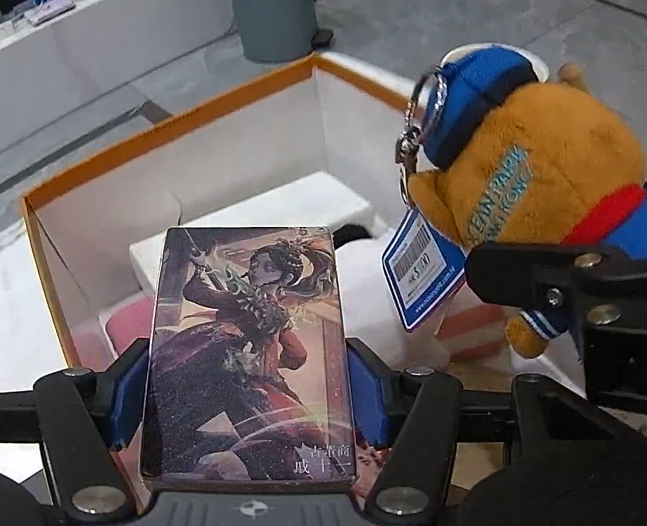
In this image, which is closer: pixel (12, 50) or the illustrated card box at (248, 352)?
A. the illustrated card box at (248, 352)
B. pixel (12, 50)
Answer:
A
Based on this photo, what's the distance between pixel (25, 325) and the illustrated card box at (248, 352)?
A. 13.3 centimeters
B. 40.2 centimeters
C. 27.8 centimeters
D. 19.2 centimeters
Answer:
C
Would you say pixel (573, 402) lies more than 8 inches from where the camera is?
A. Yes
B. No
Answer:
B
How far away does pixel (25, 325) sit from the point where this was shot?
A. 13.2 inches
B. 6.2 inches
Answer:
A
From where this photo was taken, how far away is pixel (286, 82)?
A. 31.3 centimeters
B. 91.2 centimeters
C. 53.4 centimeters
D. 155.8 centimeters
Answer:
A
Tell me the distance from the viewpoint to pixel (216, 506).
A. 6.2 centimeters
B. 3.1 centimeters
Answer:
A
